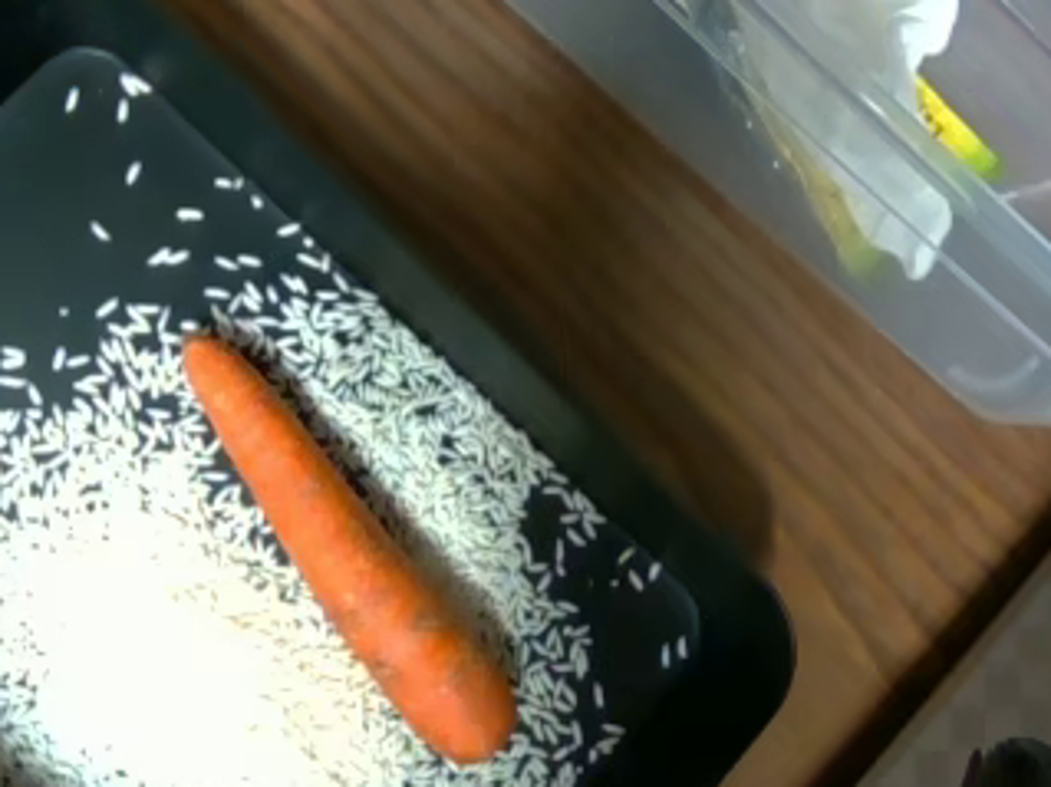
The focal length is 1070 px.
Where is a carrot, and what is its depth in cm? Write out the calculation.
Location: (400, 624)
Edge pixels: (185, 343), (495, 749)
Apparent size = √((495 - 185)² + (749 - 343)²) = 511 px
Actual size ≈ 13.5 cm
Distance from the camera = focal length · actual size / apparent size = 1070 · 13.5 / 511 = 28.3 cm
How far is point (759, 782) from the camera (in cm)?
32.9
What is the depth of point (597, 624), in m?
0.317
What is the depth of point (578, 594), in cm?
31.6
